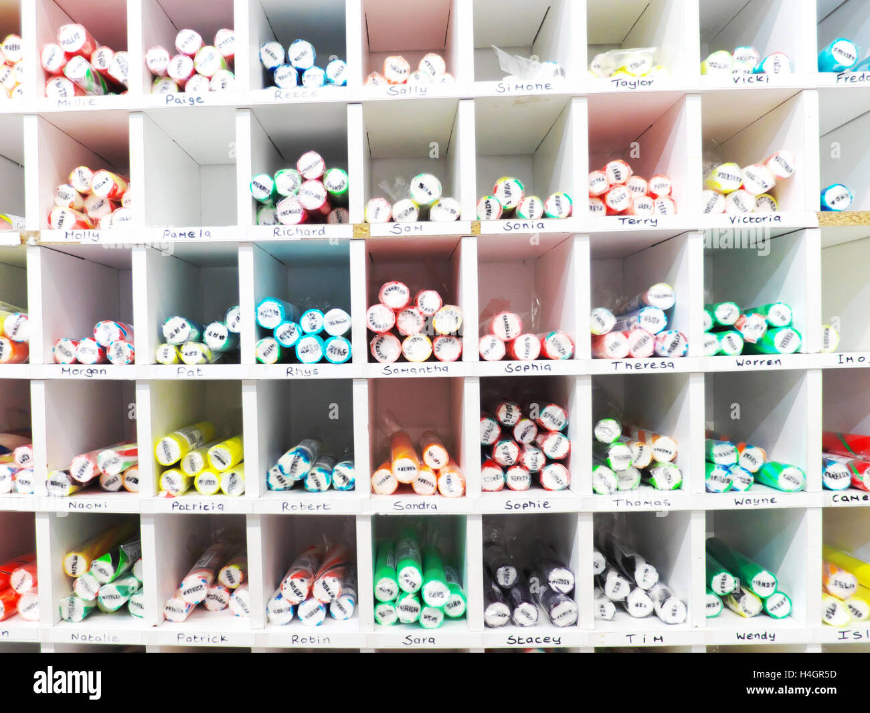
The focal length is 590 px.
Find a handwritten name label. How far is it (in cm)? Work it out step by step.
Pixel: (414, 370)
Edges: (381, 371), (449, 368)
Span in the image = sqrt((449 - 381)**2 + (371 - 368)**2) = 68 px
Actual span ~ 5.5 cm
Depth = focal length * actual span / span in the image = 590 * 5.5 / 68 = 47.7 cm
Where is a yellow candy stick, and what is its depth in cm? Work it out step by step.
Pixel: (96, 548)
Edges: (63, 570), (134, 523)
Span in the image = sqrt((134 - 63)**2 + (570 - 523)**2) = 85 px
Actual span ~ 7.5 cm
Depth = focal length * actual span / span in the image = 590 * 7.5 / 85 = 52.1 cm
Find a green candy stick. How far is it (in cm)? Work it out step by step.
Pixel: (743, 568)
Edges: (707, 539), (774, 591)
Span in the image = sqrt((774 - 707)**2 + (591 - 539)**2) = 85 px
Actual span ~ 7.3 cm
Depth = focal length * actual span / span in the image = 590 * 7.3 / 85 = 50.7 cm
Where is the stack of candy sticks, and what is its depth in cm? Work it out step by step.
Pixel: (105, 574)
Edges: (75, 622), (136, 524)
Span in the image = sqrt((136 - 75)**2 + (622 - 524)**2) = 115 px
Actual span ~ 9.8 cm
Depth = focal length * actual span / span in the image = 590 * 9.8 / 115 = 50.3 cm
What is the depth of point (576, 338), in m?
0.480
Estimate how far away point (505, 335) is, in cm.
48.8
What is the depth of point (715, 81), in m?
0.474
